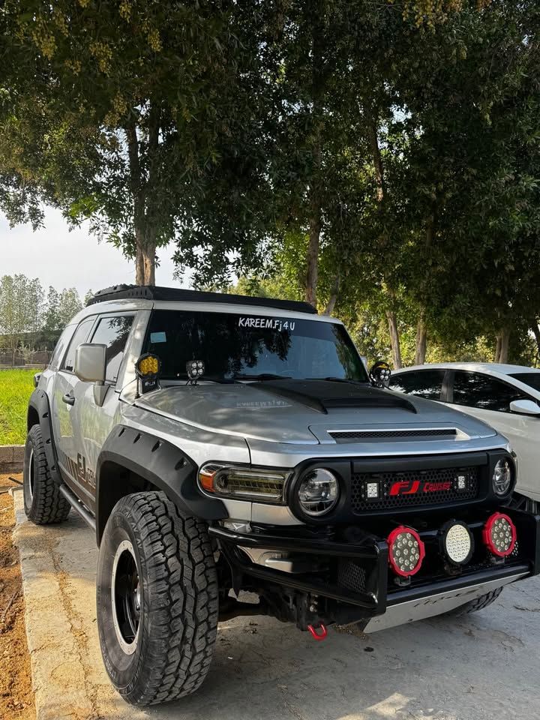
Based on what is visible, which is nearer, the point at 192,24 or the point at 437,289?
the point at 192,24

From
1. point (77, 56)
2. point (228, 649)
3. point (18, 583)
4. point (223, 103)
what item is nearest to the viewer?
point (228, 649)

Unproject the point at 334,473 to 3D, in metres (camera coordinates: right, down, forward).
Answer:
(0.27, 0.48, 2.64)

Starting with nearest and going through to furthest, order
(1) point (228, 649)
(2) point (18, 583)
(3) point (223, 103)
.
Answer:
(1) point (228, 649) < (2) point (18, 583) < (3) point (223, 103)

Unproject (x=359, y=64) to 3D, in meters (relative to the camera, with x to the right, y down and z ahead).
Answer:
(1.47, -4.86, 10.32)

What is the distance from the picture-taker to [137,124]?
30.6ft

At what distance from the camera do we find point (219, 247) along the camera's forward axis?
9461mm

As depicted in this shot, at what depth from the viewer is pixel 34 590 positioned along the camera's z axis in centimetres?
424

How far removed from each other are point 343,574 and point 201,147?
6.81 meters

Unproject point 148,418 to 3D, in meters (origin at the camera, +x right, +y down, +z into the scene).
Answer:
(-0.63, 0.30, 3.25)

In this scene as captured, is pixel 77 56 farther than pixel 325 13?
No

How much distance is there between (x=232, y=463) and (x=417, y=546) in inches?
33.2

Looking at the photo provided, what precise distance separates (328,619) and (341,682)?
2.43 ft

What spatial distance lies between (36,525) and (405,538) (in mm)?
4269

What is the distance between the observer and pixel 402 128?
13.2 meters

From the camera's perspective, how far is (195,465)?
108 inches

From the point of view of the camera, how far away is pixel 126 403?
3590 mm

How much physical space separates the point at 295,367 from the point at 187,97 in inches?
165

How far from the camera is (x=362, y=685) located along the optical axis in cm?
314

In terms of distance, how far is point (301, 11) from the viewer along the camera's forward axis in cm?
925

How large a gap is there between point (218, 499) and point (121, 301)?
211cm

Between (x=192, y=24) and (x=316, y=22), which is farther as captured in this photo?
(x=316, y=22)

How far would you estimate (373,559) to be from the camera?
8.05 feet
